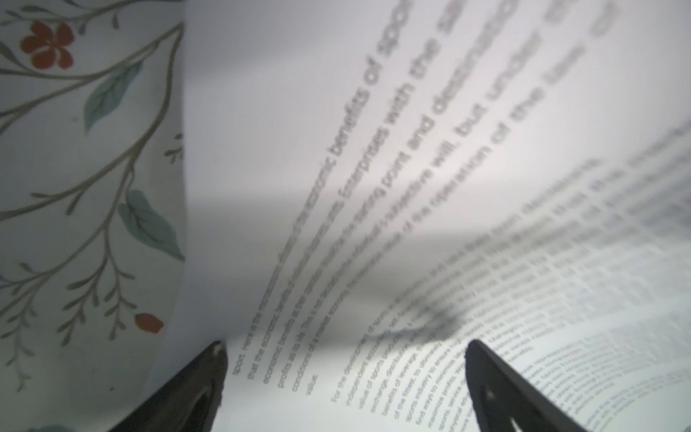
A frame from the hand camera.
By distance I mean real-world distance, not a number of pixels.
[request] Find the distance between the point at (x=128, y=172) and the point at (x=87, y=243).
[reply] Just about 3cm.
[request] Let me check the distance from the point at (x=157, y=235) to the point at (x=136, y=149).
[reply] Approximately 3cm.
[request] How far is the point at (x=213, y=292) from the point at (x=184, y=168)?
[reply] Estimated: 5cm.
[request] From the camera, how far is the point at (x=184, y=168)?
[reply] About 9cm.
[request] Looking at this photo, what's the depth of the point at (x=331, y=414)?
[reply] It's roughly 11cm from the lens.
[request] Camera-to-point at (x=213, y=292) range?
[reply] Depth: 10cm.
